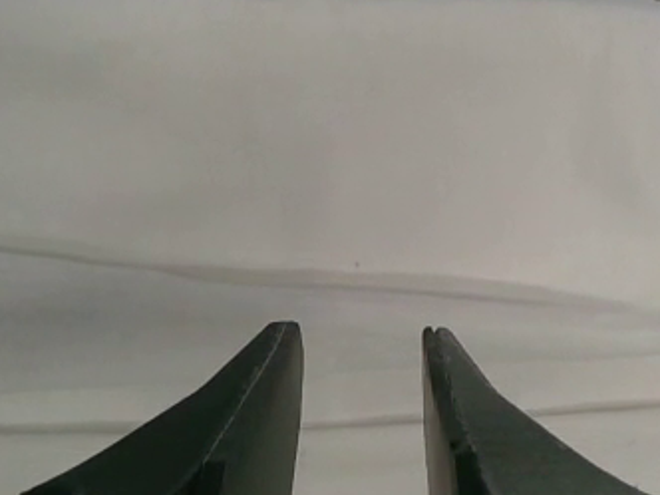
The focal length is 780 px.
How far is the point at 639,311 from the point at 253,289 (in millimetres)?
130

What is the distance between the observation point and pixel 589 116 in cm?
22.8

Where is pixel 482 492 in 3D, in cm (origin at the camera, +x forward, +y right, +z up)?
(7.4, 1.5, -2.3)

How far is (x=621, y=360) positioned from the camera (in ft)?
0.842

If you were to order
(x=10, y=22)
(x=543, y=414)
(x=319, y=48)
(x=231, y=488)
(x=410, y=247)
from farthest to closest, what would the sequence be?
1. (x=543, y=414)
2. (x=410, y=247)
3. (x=319, y=48)
4. (x=10, y=22)
5. (x=231, y=488)

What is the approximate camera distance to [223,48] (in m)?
0.191

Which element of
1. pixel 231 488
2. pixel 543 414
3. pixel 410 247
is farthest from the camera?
pixel 543 414

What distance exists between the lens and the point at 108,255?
196mm

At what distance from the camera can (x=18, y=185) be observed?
18.5 centimetres

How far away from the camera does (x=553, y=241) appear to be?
23.6 centimetres

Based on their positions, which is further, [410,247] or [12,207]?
[410,247]

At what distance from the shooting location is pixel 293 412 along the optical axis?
0.143 metres

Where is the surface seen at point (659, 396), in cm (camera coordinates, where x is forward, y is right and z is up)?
(26.6, 11.6, -5.3)

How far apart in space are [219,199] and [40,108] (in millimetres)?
47

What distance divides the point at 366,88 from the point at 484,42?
3.7 cm

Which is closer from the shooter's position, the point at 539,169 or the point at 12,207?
the point at 12,207

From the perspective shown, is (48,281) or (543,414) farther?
(543,414)

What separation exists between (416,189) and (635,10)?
8.8cm

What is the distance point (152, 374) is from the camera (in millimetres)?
206

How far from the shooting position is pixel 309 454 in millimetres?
227

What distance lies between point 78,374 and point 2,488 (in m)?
0.033

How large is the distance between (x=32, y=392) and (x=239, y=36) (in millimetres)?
101

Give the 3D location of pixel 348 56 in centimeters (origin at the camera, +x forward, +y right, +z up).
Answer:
(20.1, 0.5, 5.0)
